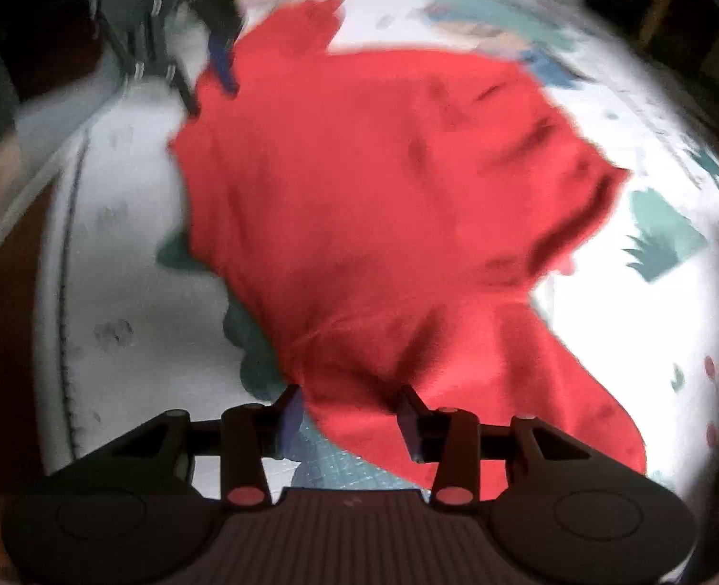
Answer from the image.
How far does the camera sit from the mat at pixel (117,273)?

The camera is 0.192 metres from the mat at pixel (117,273).

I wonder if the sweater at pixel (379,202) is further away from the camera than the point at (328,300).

Yes

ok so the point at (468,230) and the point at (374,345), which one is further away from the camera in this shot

I'd go with the point at (468,230).

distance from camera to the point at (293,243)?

That's 0.201 metres.

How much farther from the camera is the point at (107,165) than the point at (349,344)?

The gap is 0.066 metres.

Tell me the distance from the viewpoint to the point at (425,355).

Approximately 0.164 metres.

